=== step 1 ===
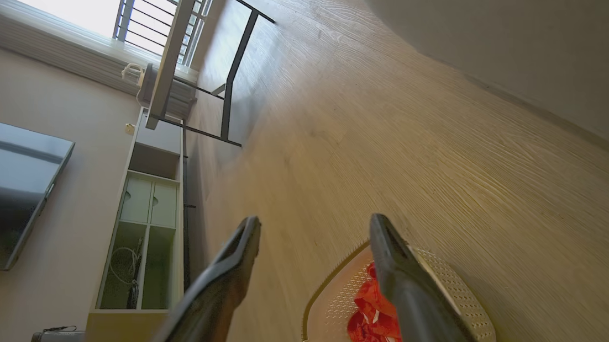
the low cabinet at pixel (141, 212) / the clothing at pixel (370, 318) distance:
149.0 centimetres
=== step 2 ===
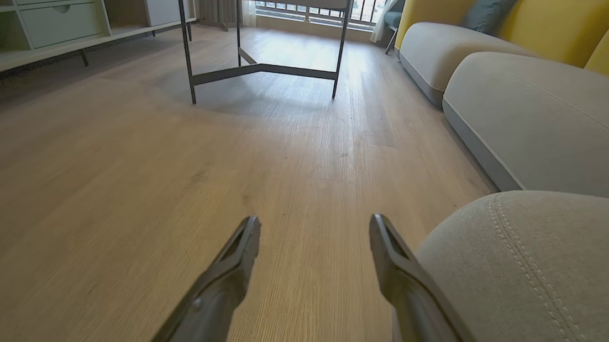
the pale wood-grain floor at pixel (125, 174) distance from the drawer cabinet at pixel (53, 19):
88.9 centimetres
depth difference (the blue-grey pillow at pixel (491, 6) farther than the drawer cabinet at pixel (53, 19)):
70.6 centimetres
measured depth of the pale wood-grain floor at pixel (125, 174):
78.8 centimetres
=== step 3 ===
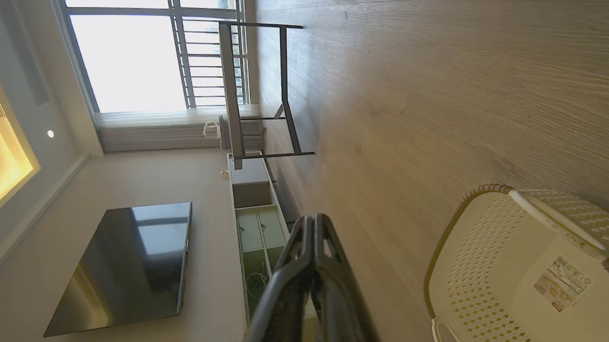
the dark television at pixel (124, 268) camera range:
176.3 centimetres
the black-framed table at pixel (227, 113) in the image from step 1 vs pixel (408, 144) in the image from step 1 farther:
the black-framed table at pixel (227, 113) in the image from step 1
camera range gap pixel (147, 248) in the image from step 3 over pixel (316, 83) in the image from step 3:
44.8 centimetres
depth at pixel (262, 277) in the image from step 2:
54.5 centimetres
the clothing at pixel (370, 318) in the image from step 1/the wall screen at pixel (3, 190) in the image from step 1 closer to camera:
the clothing
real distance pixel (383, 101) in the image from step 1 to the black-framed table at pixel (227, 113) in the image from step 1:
108.0 centimetres
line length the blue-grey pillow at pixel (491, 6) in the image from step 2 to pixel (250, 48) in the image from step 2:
175.5 centimetres
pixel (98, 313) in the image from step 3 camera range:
148.4 centimetres
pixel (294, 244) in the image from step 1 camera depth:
87.6 centimetres
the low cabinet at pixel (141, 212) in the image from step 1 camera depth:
154.9 centimetres
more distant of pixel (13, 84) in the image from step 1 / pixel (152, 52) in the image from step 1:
pixel (152, 52) in the image from step 1
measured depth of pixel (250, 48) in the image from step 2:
220.8 centimetres
